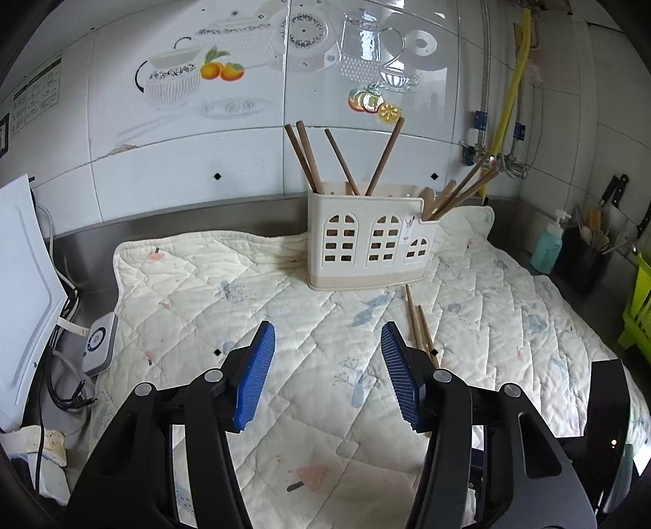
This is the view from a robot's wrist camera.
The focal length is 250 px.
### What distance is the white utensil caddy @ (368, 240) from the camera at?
0.329 m

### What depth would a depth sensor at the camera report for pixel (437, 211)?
0.343 m

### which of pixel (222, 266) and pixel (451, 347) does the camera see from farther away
pixel (222, 266)

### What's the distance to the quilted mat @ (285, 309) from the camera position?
0.321 m

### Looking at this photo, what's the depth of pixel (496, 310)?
0.327 m

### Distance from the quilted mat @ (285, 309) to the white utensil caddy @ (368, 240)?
0.142 m

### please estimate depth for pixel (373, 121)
0.361 m

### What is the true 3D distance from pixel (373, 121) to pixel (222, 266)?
0.337 m

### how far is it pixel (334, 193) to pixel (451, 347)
0.260 m

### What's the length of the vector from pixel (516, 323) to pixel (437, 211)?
0.217 m

